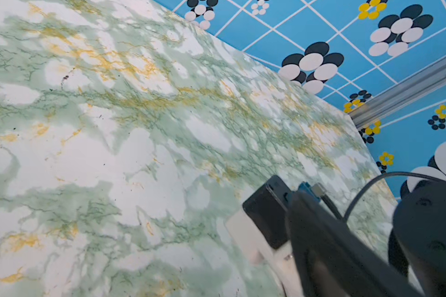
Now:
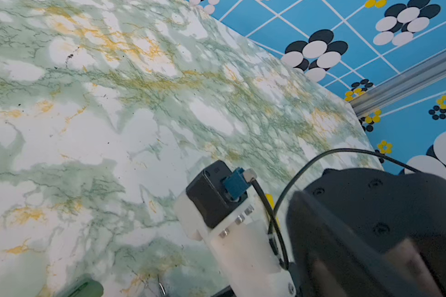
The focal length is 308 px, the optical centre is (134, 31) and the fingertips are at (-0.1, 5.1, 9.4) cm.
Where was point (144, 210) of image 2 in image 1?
[140, 233]
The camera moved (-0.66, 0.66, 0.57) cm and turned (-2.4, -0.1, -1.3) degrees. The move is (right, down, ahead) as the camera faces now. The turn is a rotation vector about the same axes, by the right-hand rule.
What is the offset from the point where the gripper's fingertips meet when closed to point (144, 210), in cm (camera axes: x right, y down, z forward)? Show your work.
Same point in image 1: (140, 233)
Lens distortion: small
Without the rotation = (140, 233) rotated by (2.4, 0.1, 1.3) degrees = (136, 215)
Parallax in x = 136 - 144 = -8 px, too small to triangulate
Estimated depth ≈ 30.7 cm
Right of the camera ≈ 0.9 cm
Down from the camera ≈ 16.8 cm
From the fingertips = (right, down, depth) - fingertips = (0.9, 16.8, 30.7) - (-0.1, 5.1, 9.4) = (1.0, 11.7, 21.3) cm
If I closed now, would that point be between the fingertips? no
